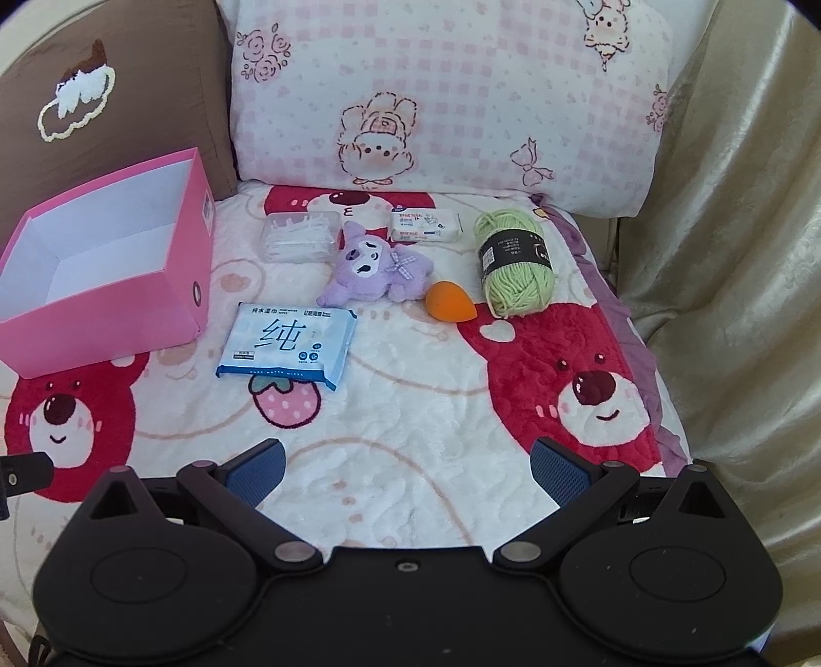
Question: Could a parallel gripper set to 7.3 cm close around the orange sponge egg? True or false?
Answer: True.

Question: Depth-wise, which is further back, the empty pink box or the pink checked pillow?
Answer: The pink checked pillow.

Question: Which object, the green yarn ball or the small white tissue pack, has more distance to the camera?
Answer: The small white tissue pack.

